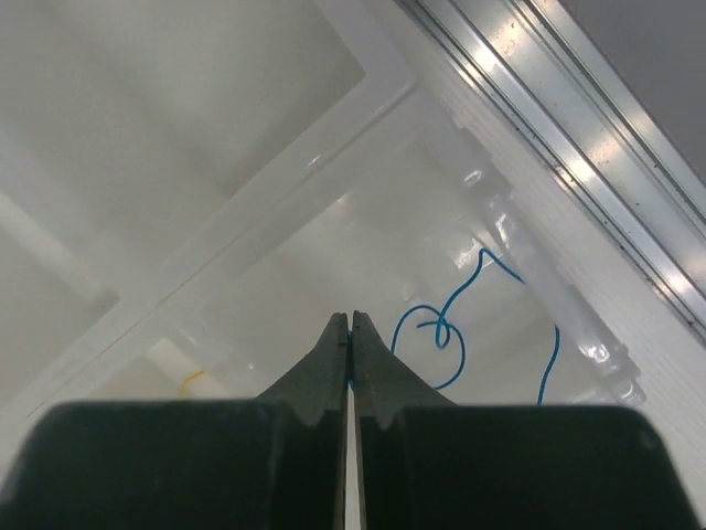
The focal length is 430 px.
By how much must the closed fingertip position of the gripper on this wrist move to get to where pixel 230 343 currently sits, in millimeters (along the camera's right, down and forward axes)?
(-48, 11, 21)

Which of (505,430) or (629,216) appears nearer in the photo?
(505,430)

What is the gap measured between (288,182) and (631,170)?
0.17m

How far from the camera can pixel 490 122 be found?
193 mm

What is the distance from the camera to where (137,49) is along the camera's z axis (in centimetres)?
19.4

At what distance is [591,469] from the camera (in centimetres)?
3.0

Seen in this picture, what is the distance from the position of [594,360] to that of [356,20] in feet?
0.47

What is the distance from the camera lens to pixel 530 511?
29mm

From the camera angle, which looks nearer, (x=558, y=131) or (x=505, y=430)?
(x=505, y=430)

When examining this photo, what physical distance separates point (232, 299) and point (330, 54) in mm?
139

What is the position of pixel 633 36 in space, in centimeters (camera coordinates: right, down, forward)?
(12.2, -10.2, 18.6)

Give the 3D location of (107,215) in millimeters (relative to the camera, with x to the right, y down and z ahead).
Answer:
(-88, -20, 152)

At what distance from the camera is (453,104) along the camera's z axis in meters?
0.19

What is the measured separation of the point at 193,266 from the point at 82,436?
0.13 metres

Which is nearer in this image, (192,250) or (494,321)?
(192,250)

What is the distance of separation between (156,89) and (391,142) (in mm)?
134

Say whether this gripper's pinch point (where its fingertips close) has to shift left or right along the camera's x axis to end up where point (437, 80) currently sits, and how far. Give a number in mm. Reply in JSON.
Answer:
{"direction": "right", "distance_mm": 38}

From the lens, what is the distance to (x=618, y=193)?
21.6cm

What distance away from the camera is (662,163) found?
210 mm

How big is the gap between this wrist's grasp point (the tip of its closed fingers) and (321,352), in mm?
44

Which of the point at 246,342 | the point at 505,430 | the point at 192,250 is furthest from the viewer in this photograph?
the point at 246,342

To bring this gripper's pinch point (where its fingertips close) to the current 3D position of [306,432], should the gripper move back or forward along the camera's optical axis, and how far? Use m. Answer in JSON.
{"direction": "back", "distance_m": 0.108}

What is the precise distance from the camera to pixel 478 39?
0.19 meters

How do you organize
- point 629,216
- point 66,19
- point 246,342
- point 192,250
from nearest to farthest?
point 192,250 → point 66,19 → point 629,216 → point 246,342

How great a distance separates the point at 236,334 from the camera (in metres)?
0.26

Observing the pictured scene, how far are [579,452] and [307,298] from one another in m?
0.21

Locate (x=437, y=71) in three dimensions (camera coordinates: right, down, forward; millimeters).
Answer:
(36, -87, 186)
